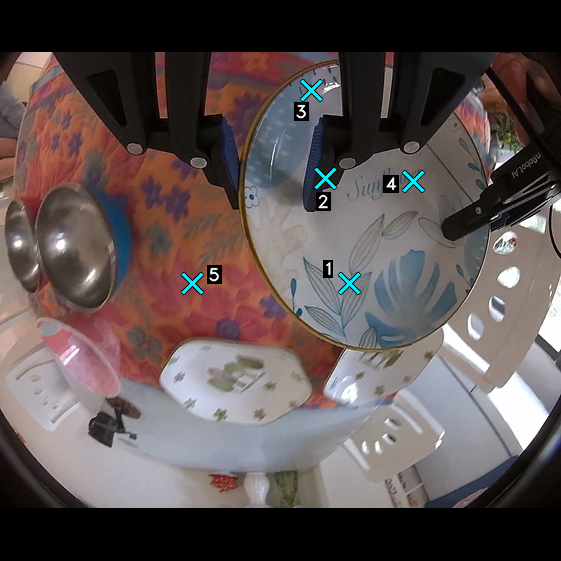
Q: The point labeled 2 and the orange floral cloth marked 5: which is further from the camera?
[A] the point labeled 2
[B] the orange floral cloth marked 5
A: B
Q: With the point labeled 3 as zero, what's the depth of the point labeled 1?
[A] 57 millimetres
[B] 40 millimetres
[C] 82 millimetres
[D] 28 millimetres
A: B
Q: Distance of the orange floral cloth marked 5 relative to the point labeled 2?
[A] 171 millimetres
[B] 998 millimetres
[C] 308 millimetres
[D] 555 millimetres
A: A
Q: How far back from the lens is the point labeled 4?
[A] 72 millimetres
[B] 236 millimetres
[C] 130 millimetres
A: C
